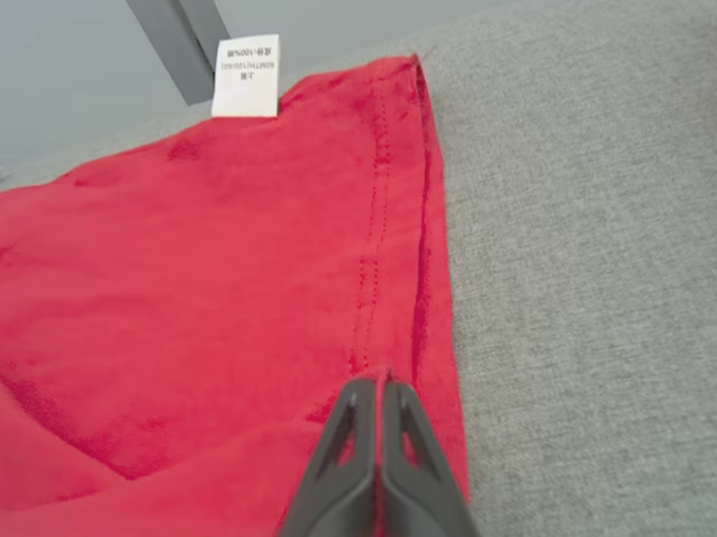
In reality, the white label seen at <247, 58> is 2.5 cm wide.
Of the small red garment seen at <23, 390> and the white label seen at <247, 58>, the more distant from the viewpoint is the white label.
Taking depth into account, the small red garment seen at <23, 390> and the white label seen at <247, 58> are 14.7 cm apart.
